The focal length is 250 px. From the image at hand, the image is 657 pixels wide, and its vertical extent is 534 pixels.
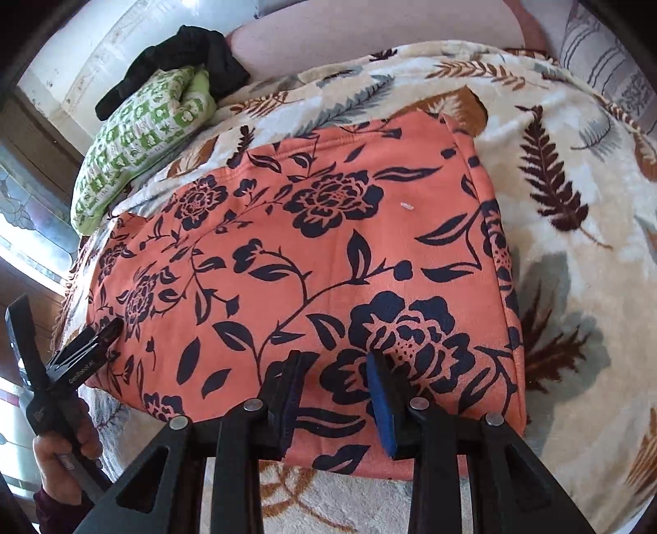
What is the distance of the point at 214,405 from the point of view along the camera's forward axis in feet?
0.408

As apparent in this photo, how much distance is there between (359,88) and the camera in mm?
284

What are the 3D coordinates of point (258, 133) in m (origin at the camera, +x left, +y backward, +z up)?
(0.111, -0.310, 0.230)

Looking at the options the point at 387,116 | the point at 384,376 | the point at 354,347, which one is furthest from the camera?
the point at 387,116

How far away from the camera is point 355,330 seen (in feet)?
0.410

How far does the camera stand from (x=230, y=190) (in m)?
0.235

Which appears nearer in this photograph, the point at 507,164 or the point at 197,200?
the point at 507,164

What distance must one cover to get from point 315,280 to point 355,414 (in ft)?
0.252

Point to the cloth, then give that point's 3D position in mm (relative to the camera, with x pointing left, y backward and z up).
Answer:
(329, 255), at (2, -152, 21)

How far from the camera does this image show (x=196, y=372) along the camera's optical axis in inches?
5.49

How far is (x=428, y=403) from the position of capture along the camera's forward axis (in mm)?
75

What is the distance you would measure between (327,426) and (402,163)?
0.571ft

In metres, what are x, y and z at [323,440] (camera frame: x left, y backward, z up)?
(0.004, -0.101, -0.069)

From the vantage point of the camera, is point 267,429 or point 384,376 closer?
point 267,429

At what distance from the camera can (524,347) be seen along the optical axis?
112 millimetres

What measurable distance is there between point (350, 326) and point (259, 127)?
34.5 cm

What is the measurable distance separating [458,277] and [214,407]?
0.149m

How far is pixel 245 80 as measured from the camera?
1.199 feet
